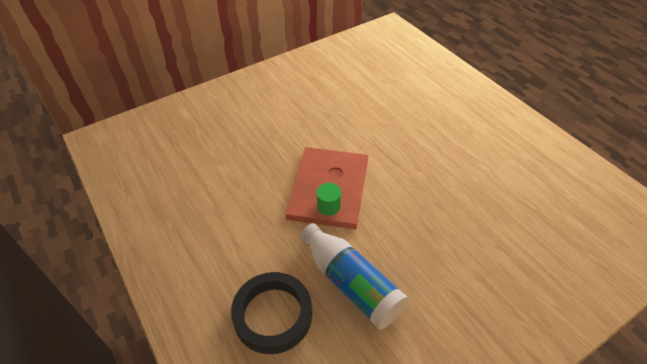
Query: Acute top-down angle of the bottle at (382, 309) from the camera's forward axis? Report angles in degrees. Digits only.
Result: 41
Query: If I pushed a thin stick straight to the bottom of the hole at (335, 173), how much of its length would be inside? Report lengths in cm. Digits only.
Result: 0.5
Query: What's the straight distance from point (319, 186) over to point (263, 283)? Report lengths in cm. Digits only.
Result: 16.8
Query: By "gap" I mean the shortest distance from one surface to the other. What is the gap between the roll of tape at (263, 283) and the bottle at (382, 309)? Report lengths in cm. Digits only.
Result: 3.1
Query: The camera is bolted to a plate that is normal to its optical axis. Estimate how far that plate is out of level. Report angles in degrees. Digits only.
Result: 41
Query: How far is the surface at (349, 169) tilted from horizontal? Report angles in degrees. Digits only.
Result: 0
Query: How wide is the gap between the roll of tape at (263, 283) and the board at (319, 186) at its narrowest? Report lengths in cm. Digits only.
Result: 10.5
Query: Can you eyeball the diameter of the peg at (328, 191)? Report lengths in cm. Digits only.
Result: 3.7
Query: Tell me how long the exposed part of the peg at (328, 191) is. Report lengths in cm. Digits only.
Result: 3.4
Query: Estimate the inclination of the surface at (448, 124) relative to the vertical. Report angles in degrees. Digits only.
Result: 90
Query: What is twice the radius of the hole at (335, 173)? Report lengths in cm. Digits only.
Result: 2.5
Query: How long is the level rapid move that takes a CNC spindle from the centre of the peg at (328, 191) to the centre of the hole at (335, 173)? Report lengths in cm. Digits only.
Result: 7.0
